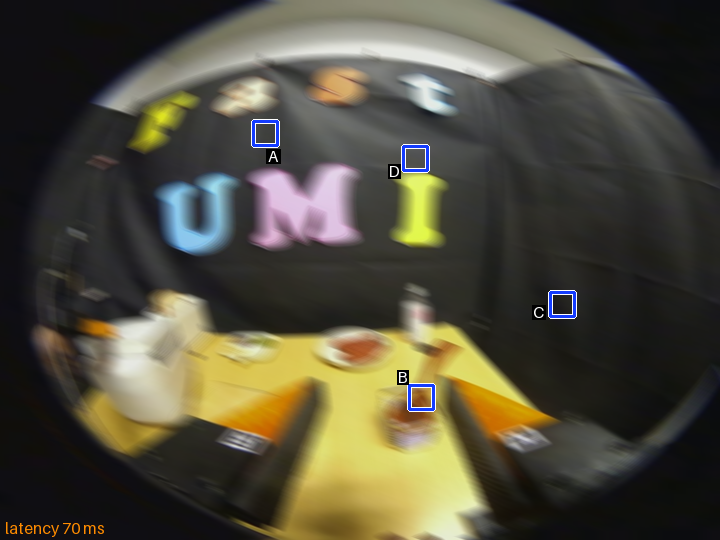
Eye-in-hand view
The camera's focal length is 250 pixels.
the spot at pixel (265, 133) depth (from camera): 70.3 centimetres
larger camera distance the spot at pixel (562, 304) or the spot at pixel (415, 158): the spot at pixel (415, 158)
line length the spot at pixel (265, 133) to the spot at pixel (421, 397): 99.5 centimetres
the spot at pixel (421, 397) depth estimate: 30.7 centimetres
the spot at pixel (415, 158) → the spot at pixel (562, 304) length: 82.1 centimetres
